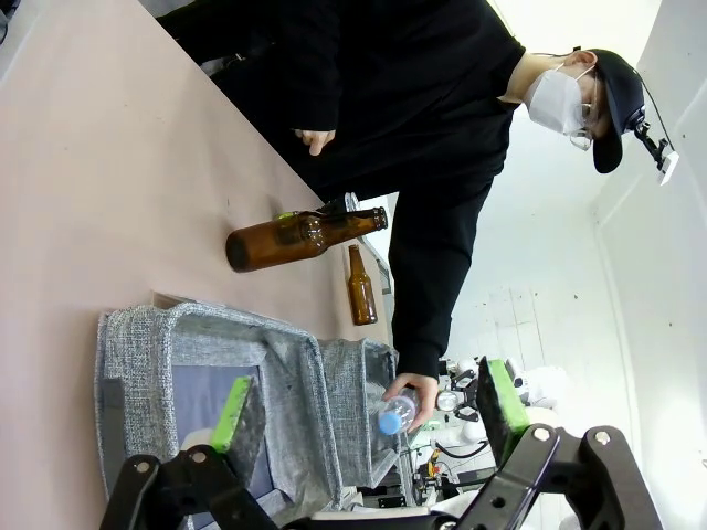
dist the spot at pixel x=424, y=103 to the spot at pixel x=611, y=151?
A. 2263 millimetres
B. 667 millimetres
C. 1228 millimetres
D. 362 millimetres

D

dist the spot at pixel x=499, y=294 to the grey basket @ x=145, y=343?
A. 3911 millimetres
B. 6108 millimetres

A

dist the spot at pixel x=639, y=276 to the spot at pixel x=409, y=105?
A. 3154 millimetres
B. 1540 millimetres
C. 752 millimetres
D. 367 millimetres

A

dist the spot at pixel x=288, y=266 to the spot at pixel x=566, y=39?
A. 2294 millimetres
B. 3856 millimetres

A

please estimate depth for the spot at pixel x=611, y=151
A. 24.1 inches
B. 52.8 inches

A

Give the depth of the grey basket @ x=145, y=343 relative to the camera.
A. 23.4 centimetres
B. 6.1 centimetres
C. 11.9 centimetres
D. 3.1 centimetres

A

